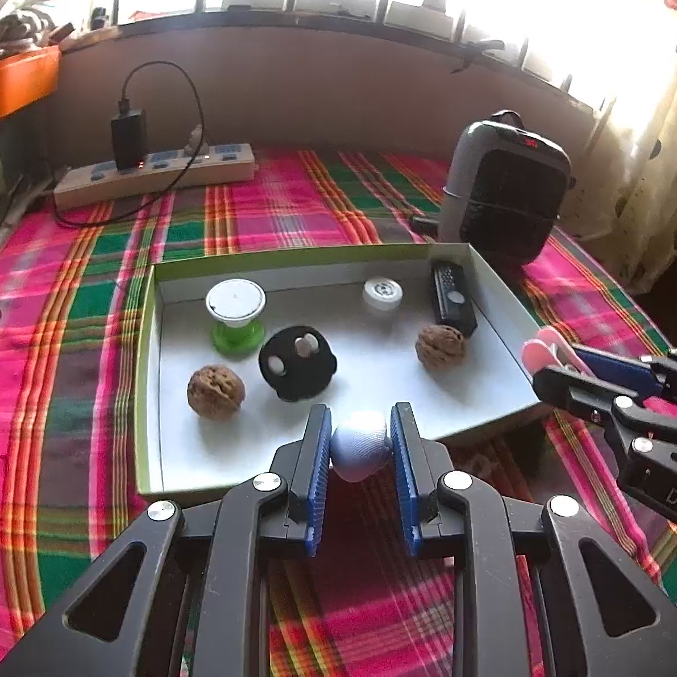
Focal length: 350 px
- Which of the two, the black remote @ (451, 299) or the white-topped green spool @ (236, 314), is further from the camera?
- the black remote
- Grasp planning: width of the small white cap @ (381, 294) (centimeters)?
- about 2.8 centimeters
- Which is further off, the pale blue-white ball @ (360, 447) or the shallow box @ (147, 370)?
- the shallow box
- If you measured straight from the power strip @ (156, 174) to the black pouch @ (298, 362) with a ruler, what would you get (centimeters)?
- about 30.0 centimeters
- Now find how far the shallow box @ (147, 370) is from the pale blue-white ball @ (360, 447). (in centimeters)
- about 12.1 centimeters
